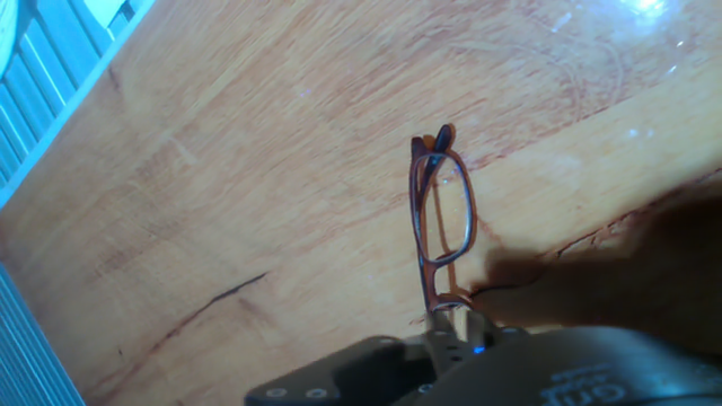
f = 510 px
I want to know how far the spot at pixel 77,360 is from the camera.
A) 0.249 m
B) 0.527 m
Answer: B
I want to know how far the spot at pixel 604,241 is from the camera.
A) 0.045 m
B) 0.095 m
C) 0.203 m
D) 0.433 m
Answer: C
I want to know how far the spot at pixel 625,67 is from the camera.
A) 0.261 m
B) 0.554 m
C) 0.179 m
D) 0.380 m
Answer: C
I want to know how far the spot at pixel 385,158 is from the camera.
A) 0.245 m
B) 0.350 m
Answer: A
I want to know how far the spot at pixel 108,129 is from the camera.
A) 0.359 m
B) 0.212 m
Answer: A
